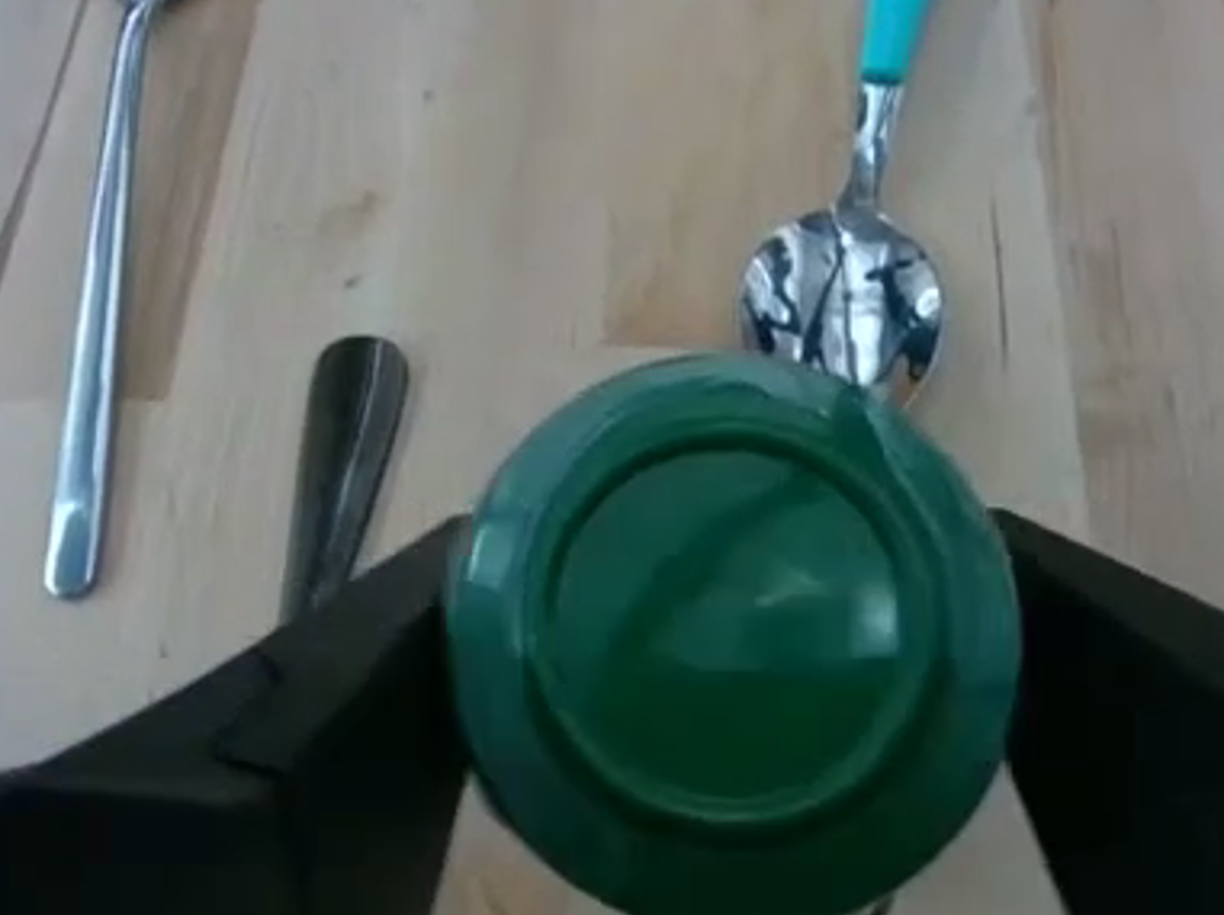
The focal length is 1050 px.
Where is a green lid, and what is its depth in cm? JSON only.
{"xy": [730, 634], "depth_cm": 7.8}
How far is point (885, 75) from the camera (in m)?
0.21
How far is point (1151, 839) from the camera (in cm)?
7.4
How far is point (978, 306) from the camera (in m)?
0.20
